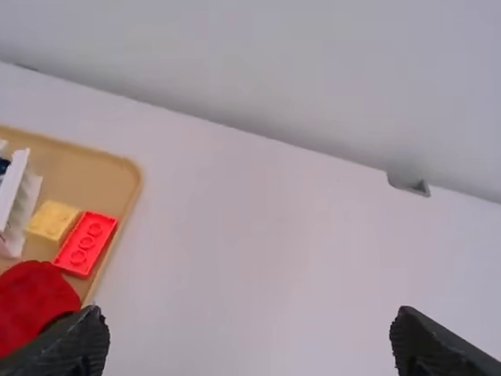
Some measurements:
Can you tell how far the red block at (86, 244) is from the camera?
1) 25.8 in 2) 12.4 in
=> 2
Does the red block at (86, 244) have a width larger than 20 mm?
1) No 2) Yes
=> 2
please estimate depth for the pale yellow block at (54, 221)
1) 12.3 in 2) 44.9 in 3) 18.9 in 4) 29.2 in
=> 1
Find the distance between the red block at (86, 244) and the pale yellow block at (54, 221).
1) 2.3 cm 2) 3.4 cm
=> 2
